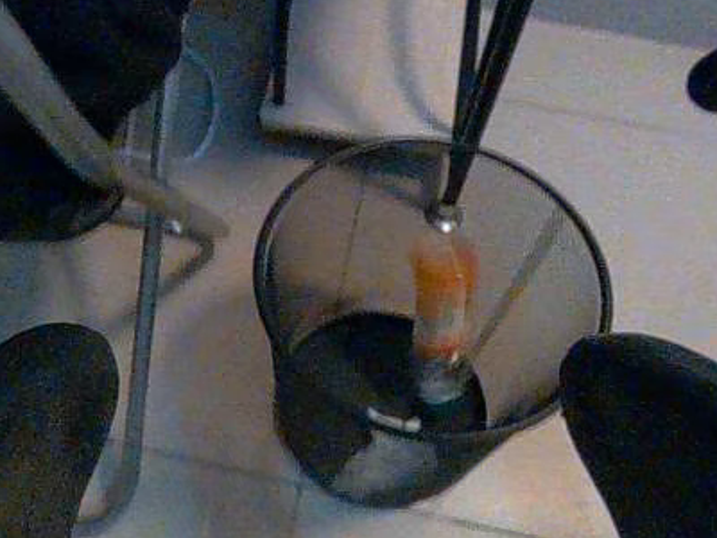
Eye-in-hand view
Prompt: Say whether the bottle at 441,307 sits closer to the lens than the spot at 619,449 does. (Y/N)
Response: N

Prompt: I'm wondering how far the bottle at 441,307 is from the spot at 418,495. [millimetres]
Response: ~169 mm

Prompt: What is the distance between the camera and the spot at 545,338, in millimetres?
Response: ~595 mm

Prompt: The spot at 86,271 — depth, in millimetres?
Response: ~737 mm

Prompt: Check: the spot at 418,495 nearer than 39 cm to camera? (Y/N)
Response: N

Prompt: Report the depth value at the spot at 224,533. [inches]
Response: ~25.1 in

